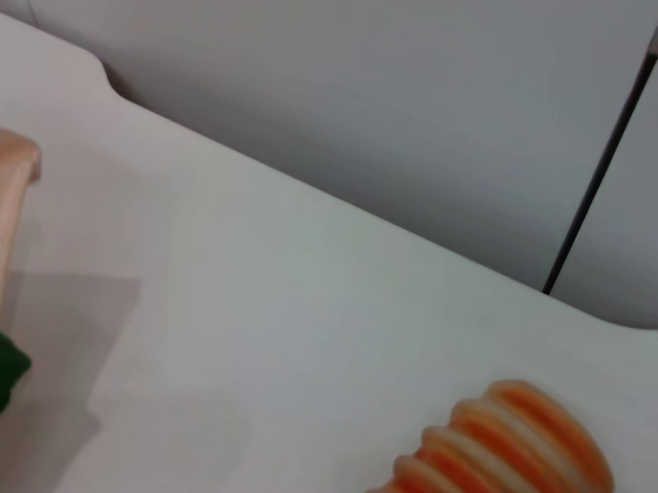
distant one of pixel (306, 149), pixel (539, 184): pixel (306, 149)
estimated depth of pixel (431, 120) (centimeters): 34.3
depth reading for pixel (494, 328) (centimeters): 32.7
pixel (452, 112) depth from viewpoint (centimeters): 33.1
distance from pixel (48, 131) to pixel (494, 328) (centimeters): 30.3
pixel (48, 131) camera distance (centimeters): 40.6
